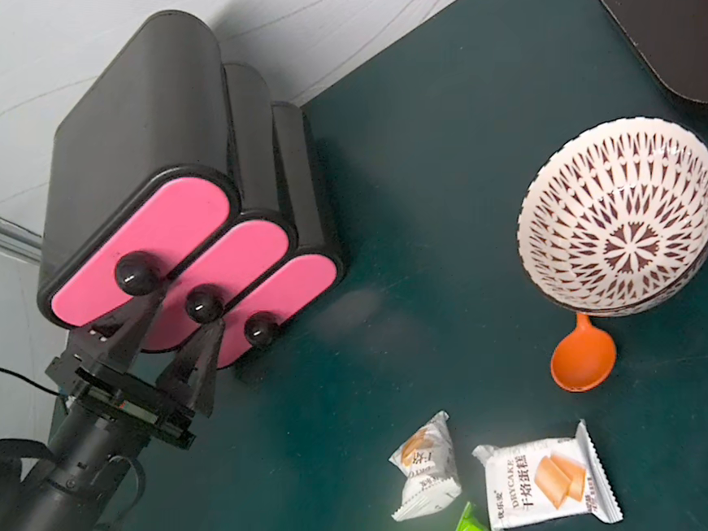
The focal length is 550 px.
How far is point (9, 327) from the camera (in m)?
0.763
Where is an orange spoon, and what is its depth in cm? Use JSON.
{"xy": [588, 352], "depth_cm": 35.5}
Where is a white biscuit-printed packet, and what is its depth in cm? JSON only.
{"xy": [545, 477], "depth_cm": 33.6}
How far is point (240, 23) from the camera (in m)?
0.553
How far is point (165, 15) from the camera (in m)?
0.468
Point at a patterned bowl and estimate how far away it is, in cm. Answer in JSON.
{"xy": [620, 210], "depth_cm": 35.8}
